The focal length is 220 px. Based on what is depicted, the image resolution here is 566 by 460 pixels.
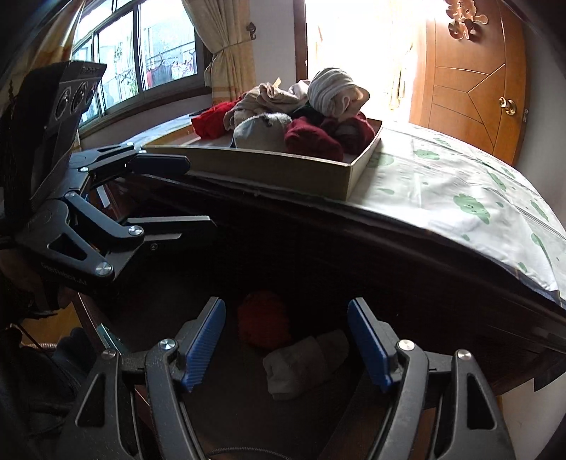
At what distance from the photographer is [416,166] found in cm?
21.9

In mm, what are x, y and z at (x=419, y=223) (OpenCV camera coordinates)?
(94, -15, 129)

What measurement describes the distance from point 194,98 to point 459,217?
4.610ft

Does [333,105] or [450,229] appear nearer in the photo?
[450,229]

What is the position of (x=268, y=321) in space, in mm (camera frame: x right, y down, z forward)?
(-16, 80, 213)

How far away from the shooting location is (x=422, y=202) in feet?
0.511

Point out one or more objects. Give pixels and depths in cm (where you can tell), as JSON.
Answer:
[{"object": "green-patterned cloth", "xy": [460, 191], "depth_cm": 17.6}, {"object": "dark open drawer", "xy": [311, 283]}, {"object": "dark red rolled underwear", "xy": [264, 324], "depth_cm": 21.2}]

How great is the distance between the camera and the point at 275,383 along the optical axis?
0.174 metres

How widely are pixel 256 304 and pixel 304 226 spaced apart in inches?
4.37

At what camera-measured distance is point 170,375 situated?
0.057 meters

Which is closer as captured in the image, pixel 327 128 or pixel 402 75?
pixel 327 128

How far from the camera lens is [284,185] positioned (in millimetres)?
173

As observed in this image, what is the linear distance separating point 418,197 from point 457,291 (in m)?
0.088

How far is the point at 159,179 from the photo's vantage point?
23.1cm

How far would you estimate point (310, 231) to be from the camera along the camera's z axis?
159mm

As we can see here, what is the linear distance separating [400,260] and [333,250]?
0.168ft

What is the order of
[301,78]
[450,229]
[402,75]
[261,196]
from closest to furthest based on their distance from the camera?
1. [450,229]
2. [261,196]
3. [301,78]
4. [402,75]

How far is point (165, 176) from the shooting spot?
0.228m
